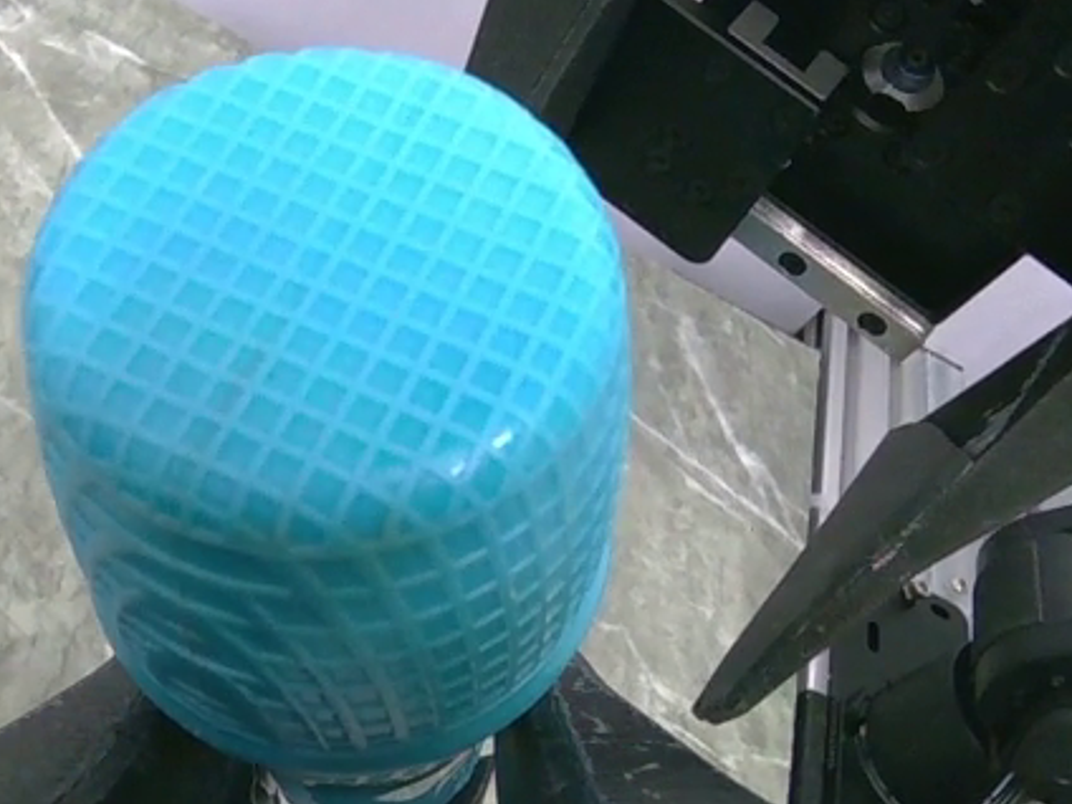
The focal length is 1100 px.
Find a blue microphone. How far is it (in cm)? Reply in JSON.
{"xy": [327, 292], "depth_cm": 6.7}
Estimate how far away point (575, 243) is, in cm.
7.0
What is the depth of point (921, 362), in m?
0.645
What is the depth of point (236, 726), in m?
0.087
